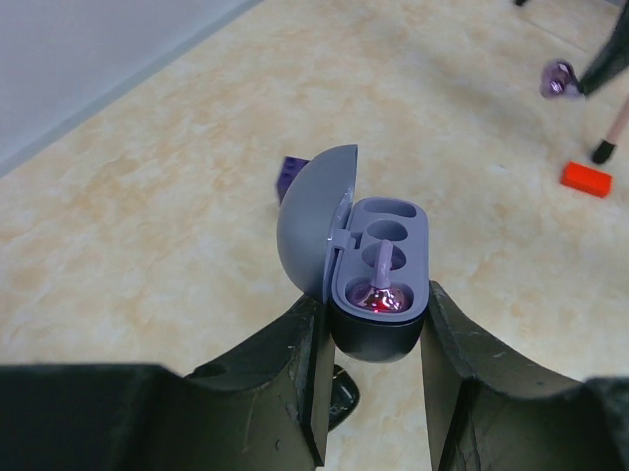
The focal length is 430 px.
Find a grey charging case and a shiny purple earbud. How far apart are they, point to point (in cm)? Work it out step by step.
Grey charging case: at (332, 232), depth ≈ 11.8 cm
Shiny purple earbud: at (558, 82), depth ≈ 23.9 cm
Gap across the image ≈ 14.1 cm
Depth gap = 23.9 − 11.8 = 12.1 cm
Total distance = √(gap across the image² + depth gap²) = √(14.1² + 12.1²) = 18.6 cm
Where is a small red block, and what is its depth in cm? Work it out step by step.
Position in the image: (582, 177)
Edges: (564, 171), (610, 187)
Apparent span = √((610 − 564)² + (187 − 171)²) = 49 px
Physical span ≈ 5.3 cm
Distance = focal length × physical span ÷ apparent span = 430 × 5.3 ÷ 49 = 46.5 cm
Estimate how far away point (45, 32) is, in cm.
42.5
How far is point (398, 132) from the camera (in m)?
0.500
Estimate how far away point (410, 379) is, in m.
0.374
